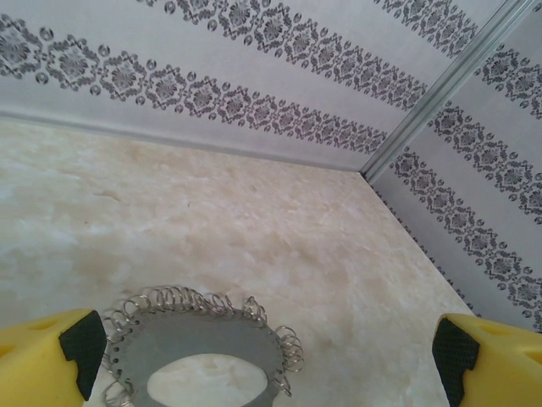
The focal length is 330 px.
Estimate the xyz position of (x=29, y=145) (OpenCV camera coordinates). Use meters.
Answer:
(-0.270, -0.069, 0.376)

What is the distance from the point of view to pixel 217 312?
347 millimetres

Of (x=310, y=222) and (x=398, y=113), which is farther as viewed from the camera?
(x=398, y=113)

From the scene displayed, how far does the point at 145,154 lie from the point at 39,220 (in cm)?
17.7

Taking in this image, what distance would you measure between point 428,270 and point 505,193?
22.0 cm

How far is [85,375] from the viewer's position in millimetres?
87

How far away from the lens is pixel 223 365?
12.20 inches

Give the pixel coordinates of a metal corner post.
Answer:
(439,85)

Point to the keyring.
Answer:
(212, 335)

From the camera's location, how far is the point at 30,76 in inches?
15.61

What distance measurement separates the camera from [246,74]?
20.65 inches

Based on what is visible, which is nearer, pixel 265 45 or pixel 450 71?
pixel 265 45

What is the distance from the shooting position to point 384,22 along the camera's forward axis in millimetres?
563

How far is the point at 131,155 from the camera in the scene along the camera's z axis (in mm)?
451

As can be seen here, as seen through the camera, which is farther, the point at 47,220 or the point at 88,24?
the point at 88,24

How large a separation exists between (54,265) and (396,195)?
0.754 metres

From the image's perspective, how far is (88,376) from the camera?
8.8 cm

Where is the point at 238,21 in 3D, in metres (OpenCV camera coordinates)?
(-0.037, -0.255, 0.457)

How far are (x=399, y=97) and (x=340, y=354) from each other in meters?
0.571
